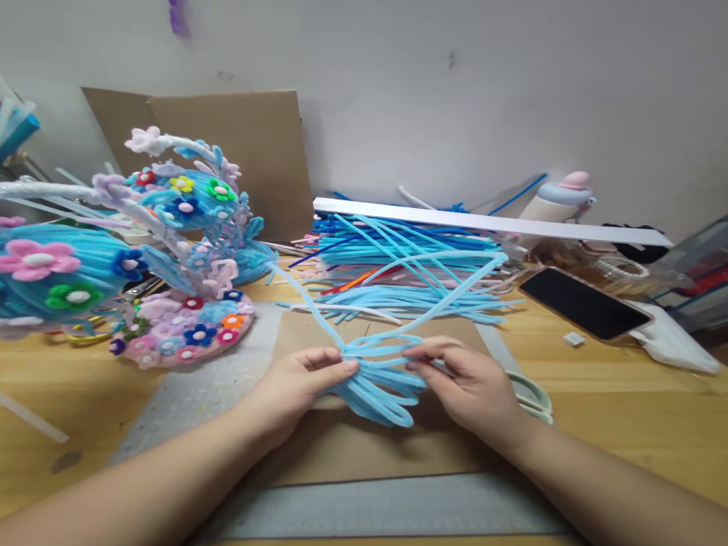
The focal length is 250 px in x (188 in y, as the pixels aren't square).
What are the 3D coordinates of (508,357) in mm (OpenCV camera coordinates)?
(201, 157, 359)

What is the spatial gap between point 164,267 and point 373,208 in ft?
1.193

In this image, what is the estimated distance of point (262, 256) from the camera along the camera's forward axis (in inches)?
17.28

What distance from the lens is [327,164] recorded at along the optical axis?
0.455 meters

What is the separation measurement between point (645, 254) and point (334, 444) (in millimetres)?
649

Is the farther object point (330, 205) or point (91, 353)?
point (330, 205)

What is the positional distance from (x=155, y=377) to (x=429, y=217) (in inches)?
20.55

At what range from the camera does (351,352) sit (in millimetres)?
247

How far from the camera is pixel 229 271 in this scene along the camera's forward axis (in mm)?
317

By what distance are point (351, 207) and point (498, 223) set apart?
0.924ft

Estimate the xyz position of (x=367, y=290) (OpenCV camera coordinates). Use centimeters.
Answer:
(0.3, 3.8, 40.4)

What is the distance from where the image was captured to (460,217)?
19.23 inches

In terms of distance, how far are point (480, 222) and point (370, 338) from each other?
37.5 centimetres

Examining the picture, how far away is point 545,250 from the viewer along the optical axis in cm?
60.4

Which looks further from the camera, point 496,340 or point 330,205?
point 330,205

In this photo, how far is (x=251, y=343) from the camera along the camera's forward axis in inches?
12.74

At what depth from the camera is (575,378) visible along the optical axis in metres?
0.348

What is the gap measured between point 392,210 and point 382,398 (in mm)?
407

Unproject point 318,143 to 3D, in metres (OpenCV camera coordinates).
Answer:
(-0.082, -0.300, 0.424)

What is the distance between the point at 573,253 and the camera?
53.7 cm
